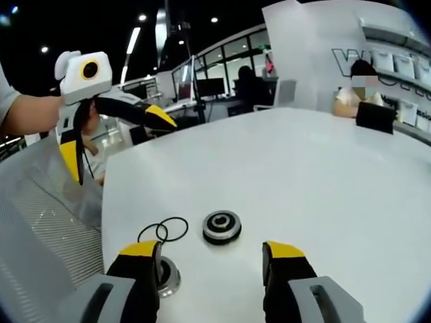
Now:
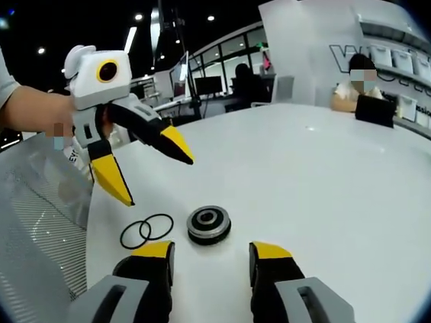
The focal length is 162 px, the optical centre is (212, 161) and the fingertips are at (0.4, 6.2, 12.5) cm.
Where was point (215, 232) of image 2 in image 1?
[228, 234]
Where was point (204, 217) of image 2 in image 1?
[218, 220]
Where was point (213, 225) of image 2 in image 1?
[226, 228]
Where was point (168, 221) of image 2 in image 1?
[183, 224]
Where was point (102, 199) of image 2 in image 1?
[114, 202]
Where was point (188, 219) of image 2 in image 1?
[203, 222]
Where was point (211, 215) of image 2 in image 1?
[224, 219]
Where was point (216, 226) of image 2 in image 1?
[228, 229]
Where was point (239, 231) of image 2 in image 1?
[248, 233]
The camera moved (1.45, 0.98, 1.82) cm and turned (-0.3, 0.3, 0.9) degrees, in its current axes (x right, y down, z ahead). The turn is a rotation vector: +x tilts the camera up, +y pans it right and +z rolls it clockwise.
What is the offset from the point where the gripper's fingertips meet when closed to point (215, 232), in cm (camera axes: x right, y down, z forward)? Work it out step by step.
Match in image 1: (228, 234)
Lens distortion: too large to triangulate
Depth ≈ 13.4 cm
Right of the camera ≈ 0.3 cm
Down from the camera ≈ 6.3 cm
From the fingertips = (right, down, depth) - fingertips = (0.3, 6.3, 13.4) - (0.4, 6.2, 12.5) = (-0.1, 0.1, 0.9) cm
Is that point where the fingertips would close? maybe
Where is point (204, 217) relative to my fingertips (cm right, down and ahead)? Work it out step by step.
Match in image 1: (218, 220)
Lens distortion: too large to triangulate
Depth ≈ 15.2 cm
Right of the camera ≈ -0.8 cm
Down from the camera ≈ 5.4 cm
From the fingertips = (right, down, depth) - fingertips = (-0.8, 5.4, 15.2) - (0.4, 6.2, 12.5) = (-1.2, -0.8, 2.7) cm
Is that point where the fingertips would close? no
